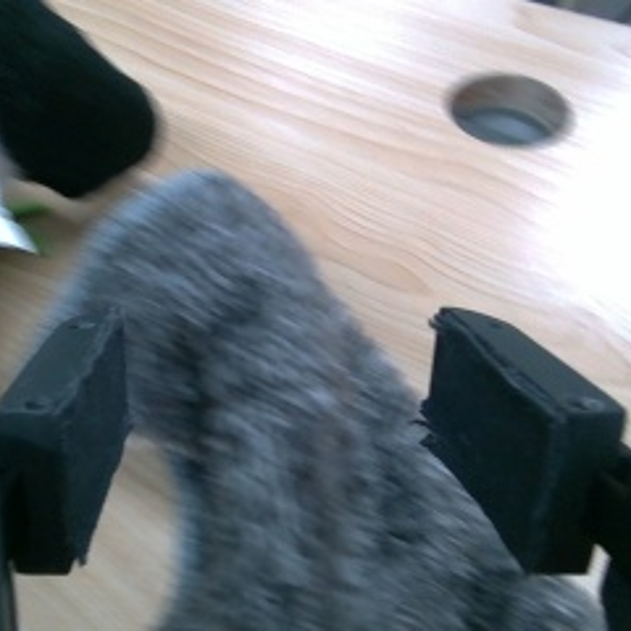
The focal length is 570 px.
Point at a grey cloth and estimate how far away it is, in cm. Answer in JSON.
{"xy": [340, 537], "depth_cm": 12.6}
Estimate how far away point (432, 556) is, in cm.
12.7
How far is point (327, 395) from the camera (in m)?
0.144
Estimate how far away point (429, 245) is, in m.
0.204
